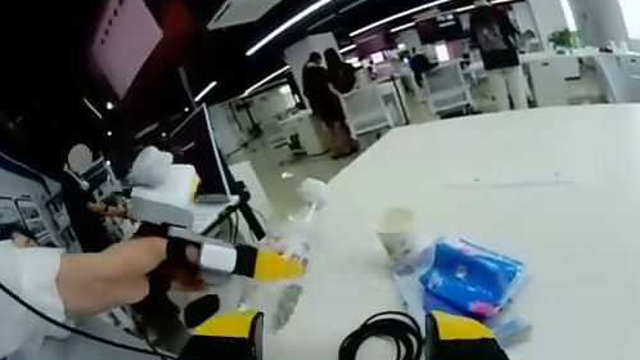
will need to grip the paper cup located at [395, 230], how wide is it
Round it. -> Maybe 6 cm.
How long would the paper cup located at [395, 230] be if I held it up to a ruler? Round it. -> I'd guess 9 cm.
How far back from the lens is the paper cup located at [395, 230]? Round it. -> The depth is 43 cm.
